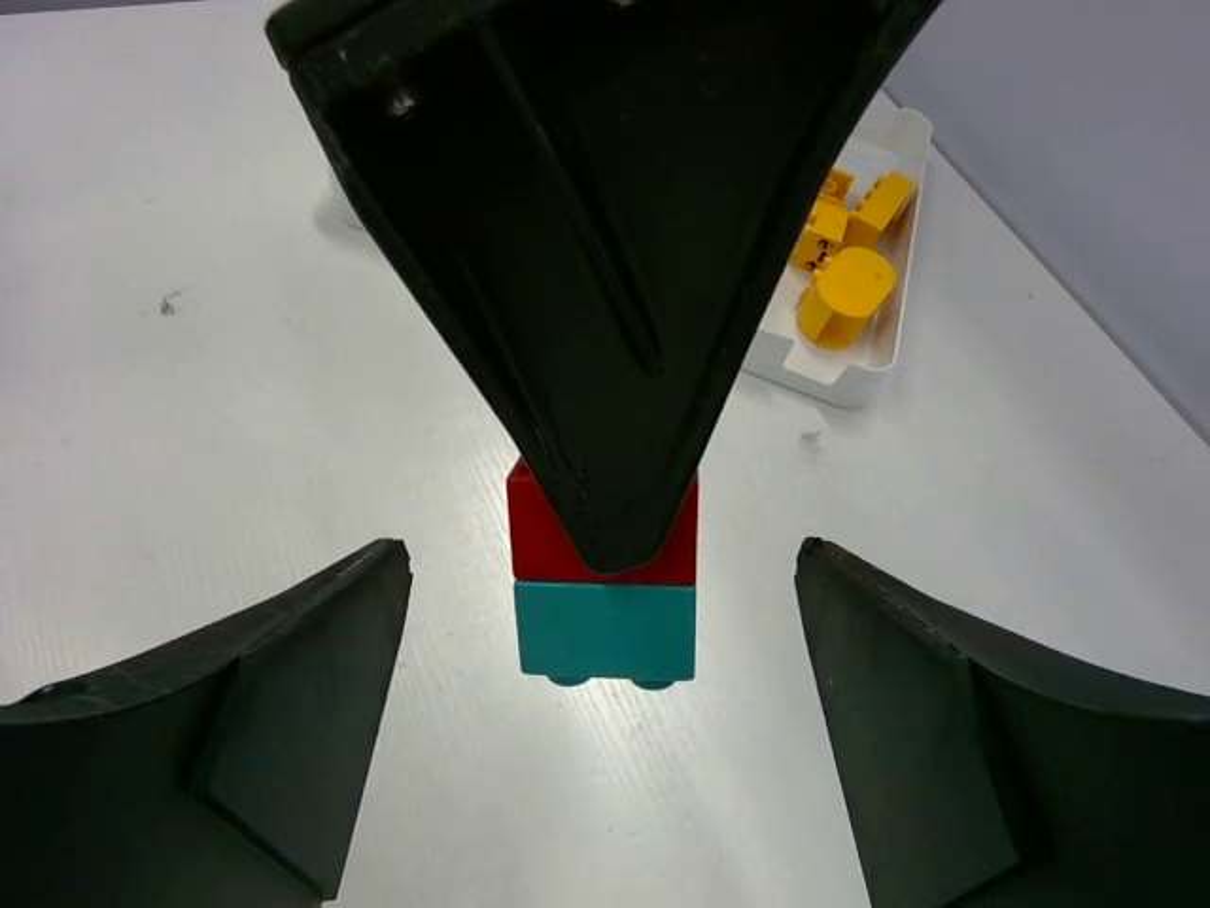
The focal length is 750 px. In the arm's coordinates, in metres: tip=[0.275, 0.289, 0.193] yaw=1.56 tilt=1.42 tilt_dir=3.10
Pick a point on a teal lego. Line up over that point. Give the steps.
Teal lego: at (581, 632)
Where the gripper would land: (598, 555)
Gap right in the image ≈ -0.005 m
Gap up in the image ≈ -0.020 m
Image right, in the arm's axes = (cos(yaw), sin(yaw)) = (cos(1.56), sin(1.56)) = (0.011, 1.000)
Image up, in the arm's axes = (-sin(yaw), cos(yaw)) = (-1.000, 0.011)
Move = gap right × image right + gap up × image up = -0.005 × (0.011, 1.000) + (-0.020) × (-1.000, 0.011) = (0.020, -0.005) m
New position = tip + move = (0.275, 0.289) + (0.020, -0.005) = (0.295, 0.284) m
Distance to move = √(0.020² + (-0.005)²) = 0.021 m
Lined up before moving (within 0.02 m)? 0.021 ≥ 0.02, so no
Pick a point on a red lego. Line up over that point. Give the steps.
Red lego: at (543, 553)
Where the gripper would land: (598, 555)
Gap right in the image ≈ -0.012 m
Gap up in the image ≈ -0.010 m
Image right, in the arm's axes = (cos(yaw), sin(yaw)) = (cos(1.56), sin(1.56)) = (0.011, 1.000)
Image up, in the arm's axes = (-sin(yaw), cos(yaw)) = (-1.000, 0.011)
Move = gap right × image right + gap up × image up = -0.012 × (0.011, 1.000) + (-0.010) × (-1.000, 0.011) = (0.010, -0.012) m
New position = tip + move = (0.275, 0.289) + (0.010, -0.012) = (0.285, 0.277) m
Distance to move = √(0.010² + (-0.012)²) = 0.016 m
Lined up before moving (within 0.02 m)? 0.016 < 0.02, so yes
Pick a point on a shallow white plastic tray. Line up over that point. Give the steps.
Shallow white plastic tray: at (838, 377)
Where the gripper would land: (598, 555)
Gap right in the image ≈ 0.166 m
Gap up in the image ≈ 0.198 m
Image right, in the arm's axes = (cos(yaw), sin(yaw)) = (cos(1.56), sin(1.56)) = (0.011, 1.000)
Image up, in the arm's axes = (-sin(yaw), cos(yaw)) = (-1.000, 0.011)
Move = gap right × image right + gap up × image up = 0.166 × (0.011, 1.000) + 0.198 × (-1.000, 0.011) = (-0.196, 0.168) m
New position = tip + move = (0.275, 0.289) + (-0.196, 0.168) = (0.079, 0.457) m
Distance to move = √((-0.196)² + 0.168²) = 0.258 m
Lined up before moving (within 0.02 m)? 0.258 ≥ 0.02, so no
